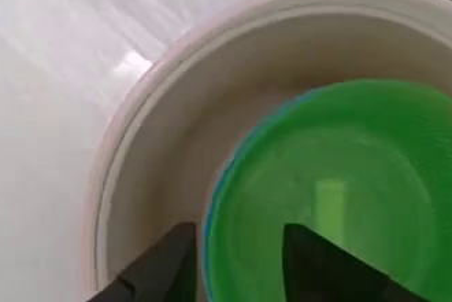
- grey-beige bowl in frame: true
